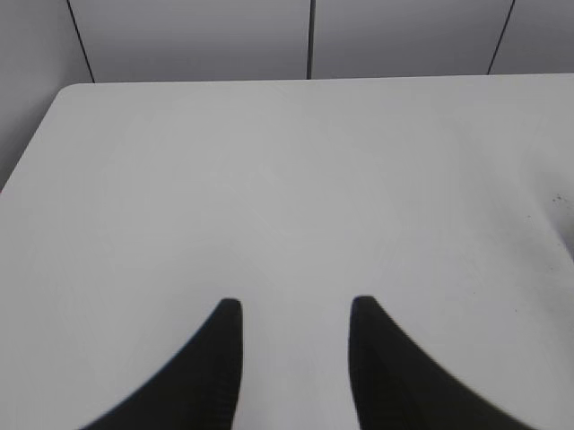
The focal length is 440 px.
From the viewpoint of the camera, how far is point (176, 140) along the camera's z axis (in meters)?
0.49

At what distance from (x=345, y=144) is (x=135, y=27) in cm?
33.2

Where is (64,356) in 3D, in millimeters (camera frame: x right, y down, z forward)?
(-156, 106, 307)

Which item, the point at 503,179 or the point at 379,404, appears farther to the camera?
the point at 503,179

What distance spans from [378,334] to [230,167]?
0.39 m

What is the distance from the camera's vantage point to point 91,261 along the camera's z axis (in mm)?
367

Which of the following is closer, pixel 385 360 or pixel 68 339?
pixel 385 360

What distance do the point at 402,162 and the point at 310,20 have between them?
26.2 cm

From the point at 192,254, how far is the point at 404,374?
317 mm

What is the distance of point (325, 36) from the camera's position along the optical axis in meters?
0.62

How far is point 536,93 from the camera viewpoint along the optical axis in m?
0.59

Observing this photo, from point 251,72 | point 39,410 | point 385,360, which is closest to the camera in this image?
point 385,360

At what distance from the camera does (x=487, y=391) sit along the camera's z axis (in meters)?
0.30

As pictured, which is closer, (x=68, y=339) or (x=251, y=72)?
(x=68, y=339)

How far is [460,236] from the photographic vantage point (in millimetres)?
399

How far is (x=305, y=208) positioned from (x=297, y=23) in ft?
1.03

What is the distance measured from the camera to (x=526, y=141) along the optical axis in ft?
1.68

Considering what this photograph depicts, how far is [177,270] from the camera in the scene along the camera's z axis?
363 millimetres

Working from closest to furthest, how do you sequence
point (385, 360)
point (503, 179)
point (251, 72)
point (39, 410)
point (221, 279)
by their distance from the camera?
1. point (385, 360)
2. point (39, 410)
3. point (221, 279)
4. point (503, 179)
5. point (251, 72)

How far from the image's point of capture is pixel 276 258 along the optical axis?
0.38 metres

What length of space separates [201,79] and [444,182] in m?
0.38

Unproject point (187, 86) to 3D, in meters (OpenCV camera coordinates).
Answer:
(-0.134, -0.154, 0.583)

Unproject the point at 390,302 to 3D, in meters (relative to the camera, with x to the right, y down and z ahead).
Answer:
(0.079, 0.078, 0.347)
